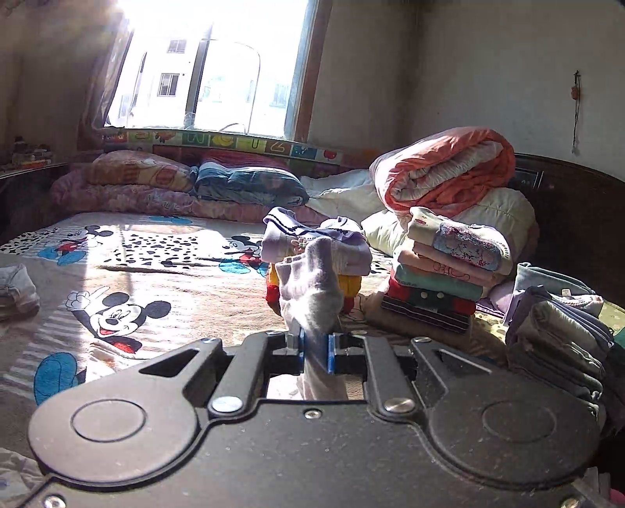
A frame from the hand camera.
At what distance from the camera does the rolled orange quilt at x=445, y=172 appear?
94.9 cm

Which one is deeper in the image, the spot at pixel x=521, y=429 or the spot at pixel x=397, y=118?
the spot at pixel x=397, y=118

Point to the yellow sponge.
I can't see the yellow sponge here.

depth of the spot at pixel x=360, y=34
162.2 cm

